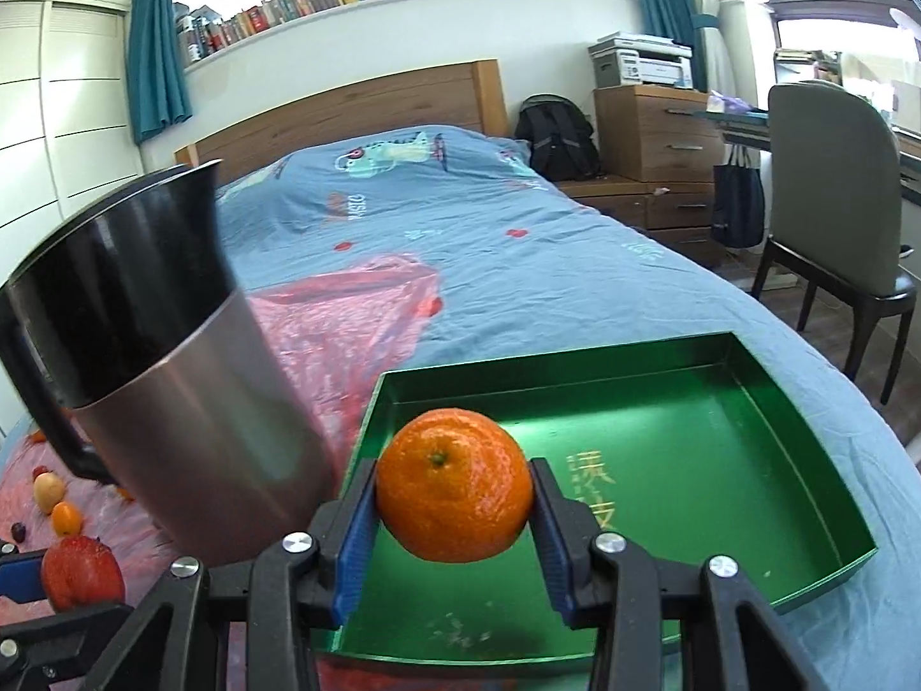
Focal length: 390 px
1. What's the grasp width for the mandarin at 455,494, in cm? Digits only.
4.1
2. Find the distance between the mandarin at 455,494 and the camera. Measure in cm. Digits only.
8.9
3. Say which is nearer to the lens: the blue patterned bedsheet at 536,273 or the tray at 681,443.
tray
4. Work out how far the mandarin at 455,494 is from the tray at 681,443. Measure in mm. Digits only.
211
